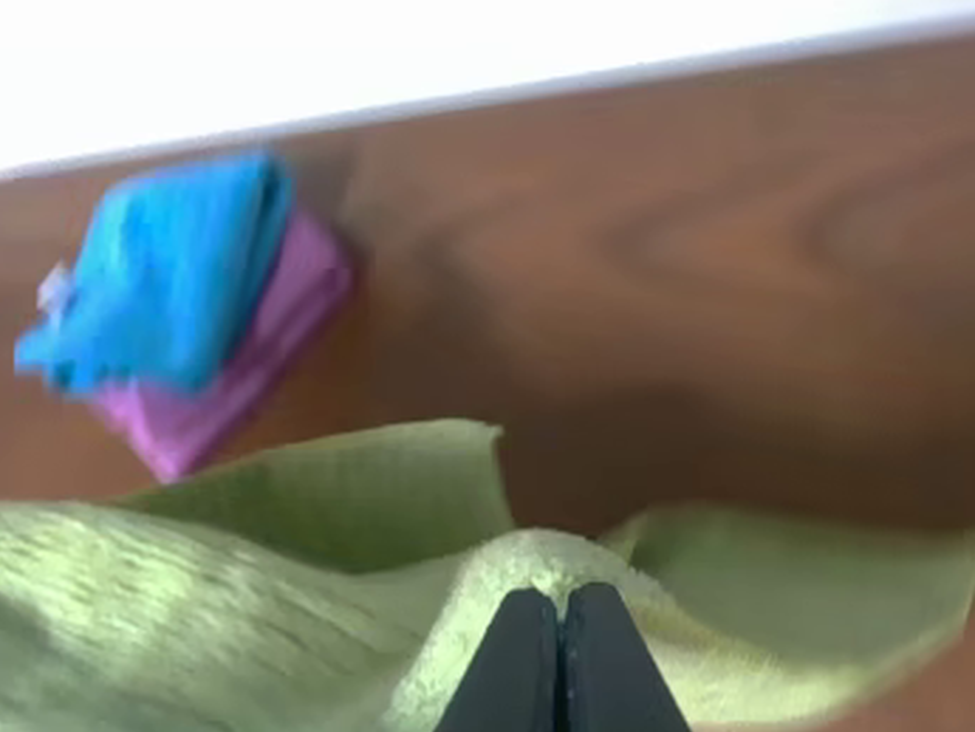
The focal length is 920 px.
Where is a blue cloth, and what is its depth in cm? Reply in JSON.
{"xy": [190, 224], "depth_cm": 51.8}
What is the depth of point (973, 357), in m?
0.341
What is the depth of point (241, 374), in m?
0.501
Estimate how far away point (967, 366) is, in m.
0.341
